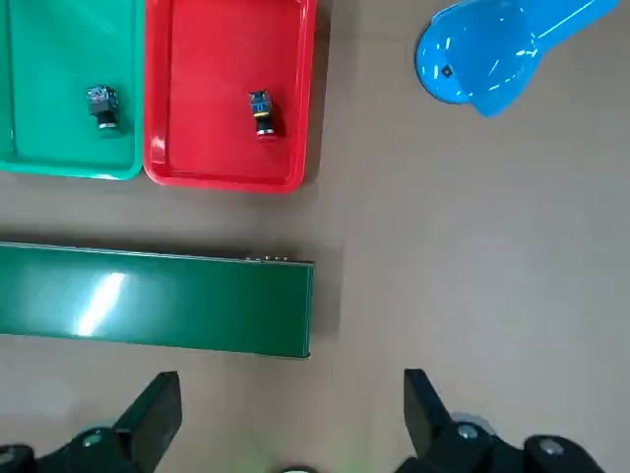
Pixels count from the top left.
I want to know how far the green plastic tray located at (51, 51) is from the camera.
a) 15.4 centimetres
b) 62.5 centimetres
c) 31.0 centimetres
b) 62.5 centimetres
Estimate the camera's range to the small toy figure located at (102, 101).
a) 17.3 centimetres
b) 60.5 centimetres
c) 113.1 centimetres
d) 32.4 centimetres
b) 60.5 centimetres
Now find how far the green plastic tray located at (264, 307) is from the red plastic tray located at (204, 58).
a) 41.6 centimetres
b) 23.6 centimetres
a) 41.6 centimetres
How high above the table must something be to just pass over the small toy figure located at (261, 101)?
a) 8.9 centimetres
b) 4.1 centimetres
b) 4.1 centimetres
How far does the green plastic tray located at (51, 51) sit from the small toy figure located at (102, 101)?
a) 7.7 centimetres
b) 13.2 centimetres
b) 13.2 centimetres
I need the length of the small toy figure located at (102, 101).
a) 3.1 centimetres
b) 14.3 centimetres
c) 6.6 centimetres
c) 6.6 centimetres
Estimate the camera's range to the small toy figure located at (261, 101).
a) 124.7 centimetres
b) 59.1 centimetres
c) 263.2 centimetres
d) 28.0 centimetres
b) 59.1 centimetres
